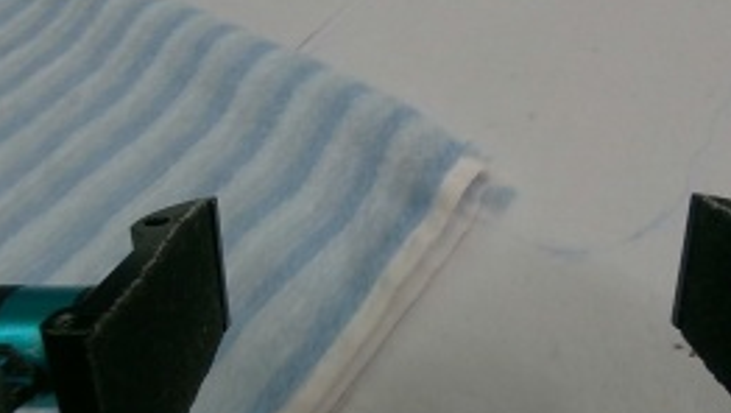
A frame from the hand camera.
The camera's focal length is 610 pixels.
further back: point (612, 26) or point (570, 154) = point (612, 26)
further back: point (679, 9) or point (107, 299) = point (679, 9)
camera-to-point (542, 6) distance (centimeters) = 21.5
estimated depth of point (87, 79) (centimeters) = 21.8
